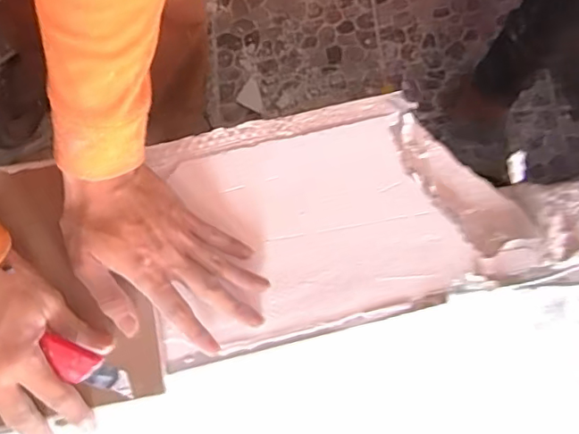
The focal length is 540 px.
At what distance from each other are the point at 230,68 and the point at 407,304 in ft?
2.350

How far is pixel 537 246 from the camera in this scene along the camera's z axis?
0.477 metres

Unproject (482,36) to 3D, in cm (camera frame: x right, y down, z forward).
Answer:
(38.5, -36.1, 110.2)

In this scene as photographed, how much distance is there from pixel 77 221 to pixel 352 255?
234 mm

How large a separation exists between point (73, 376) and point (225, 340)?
0.405 ft

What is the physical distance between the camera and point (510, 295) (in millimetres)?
499

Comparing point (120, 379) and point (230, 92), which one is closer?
point (120, 379)

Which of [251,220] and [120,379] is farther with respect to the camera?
[251,220]

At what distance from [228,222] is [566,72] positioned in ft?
2.890

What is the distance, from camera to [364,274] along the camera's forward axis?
47.8cm

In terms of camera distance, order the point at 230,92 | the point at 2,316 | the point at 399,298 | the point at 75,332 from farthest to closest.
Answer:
1. the point at 230,92
2. the point at 399,298
3. the point at 75,332
4. the point at 2,316

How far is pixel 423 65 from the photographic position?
1087mm

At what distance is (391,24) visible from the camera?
1112mm

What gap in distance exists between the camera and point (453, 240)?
1.608 feet

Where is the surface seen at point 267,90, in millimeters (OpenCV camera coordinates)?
(-43, -243, 1036)

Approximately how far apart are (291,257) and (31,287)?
0.211m

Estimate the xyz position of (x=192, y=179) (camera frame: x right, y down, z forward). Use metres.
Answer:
(-0.089, -0.034, 0.491)

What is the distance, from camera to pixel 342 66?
1.068 m

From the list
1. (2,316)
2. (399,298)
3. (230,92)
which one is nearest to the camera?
(2,316)

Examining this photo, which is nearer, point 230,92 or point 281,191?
point 281,191

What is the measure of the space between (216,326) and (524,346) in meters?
0.297

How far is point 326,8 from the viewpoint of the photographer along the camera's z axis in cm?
110.1

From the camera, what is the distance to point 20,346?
1.143 feet
